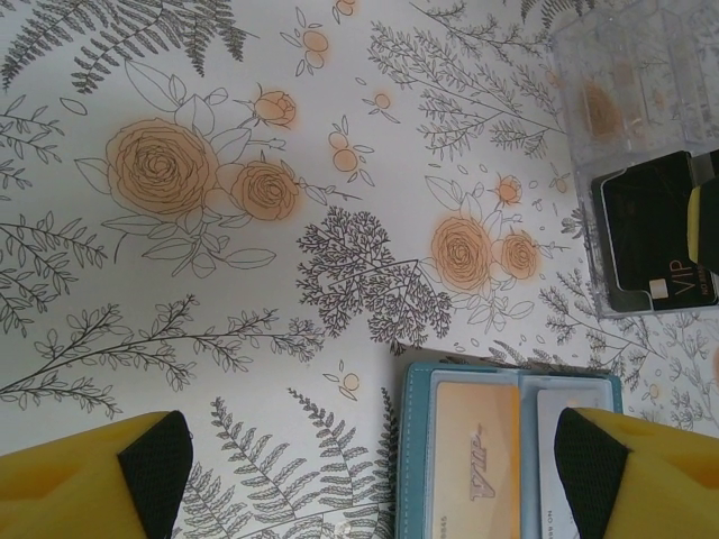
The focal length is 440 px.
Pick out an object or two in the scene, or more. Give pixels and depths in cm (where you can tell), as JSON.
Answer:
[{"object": "white card", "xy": [548, 436]}, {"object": "tan card", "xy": [476, 460], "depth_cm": 19.9}, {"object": "clear plastic rack", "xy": [629, 90]}]

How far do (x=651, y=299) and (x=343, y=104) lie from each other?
211 mm

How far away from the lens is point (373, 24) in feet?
0.757

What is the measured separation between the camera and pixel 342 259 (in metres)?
0.199

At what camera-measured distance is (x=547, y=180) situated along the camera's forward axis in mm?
273

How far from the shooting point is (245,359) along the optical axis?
0.564ft

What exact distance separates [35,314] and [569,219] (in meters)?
0.277

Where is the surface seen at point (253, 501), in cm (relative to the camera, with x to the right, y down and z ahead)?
(-4.2, 8.7, 16.4)

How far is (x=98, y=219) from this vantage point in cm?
15.7

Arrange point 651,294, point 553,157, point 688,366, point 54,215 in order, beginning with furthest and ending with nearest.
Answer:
point 688,366, point 553,157, point 651,294, point 54,215

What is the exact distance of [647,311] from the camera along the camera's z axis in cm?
26.0

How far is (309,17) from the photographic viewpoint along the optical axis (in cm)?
21.3

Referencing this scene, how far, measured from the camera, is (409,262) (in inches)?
8.48

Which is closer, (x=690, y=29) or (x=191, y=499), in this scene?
(x=191, y=499)

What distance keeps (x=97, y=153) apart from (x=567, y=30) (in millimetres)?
315

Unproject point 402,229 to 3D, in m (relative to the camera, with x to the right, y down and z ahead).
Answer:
(0.019, -0.020, 0.216)

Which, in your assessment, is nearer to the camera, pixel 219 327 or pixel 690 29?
pixel 219 327

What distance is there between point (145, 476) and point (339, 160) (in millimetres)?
160
